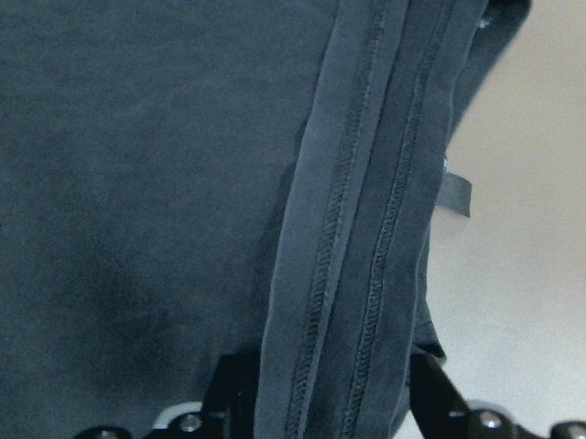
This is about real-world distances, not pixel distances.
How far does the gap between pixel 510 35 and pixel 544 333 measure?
156mm

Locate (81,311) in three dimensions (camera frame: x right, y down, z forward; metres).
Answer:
(-0.078, 0.034, 0.155)

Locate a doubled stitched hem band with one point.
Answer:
(356, 183)

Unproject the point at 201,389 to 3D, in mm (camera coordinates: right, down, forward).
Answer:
(-34, 63, 155)

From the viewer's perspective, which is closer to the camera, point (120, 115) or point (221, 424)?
point (221, 424)

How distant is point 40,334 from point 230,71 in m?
0.126

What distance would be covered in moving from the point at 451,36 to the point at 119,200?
162 millimetres

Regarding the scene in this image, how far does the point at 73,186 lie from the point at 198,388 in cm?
9.0

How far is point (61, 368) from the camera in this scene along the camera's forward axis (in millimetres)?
150

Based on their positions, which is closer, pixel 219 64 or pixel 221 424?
pixel 221 424

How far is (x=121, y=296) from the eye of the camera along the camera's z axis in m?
0.158

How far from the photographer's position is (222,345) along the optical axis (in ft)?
0.525

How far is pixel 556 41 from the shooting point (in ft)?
0.897

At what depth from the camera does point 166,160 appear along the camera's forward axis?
17.1 centimetres

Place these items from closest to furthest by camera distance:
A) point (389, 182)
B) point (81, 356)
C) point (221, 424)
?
point (221, 424) → point (81, 356) → point (389, 182)

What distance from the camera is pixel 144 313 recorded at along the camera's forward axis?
0.159m

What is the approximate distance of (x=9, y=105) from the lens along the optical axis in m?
0.162

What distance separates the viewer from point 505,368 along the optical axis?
0.661 ft
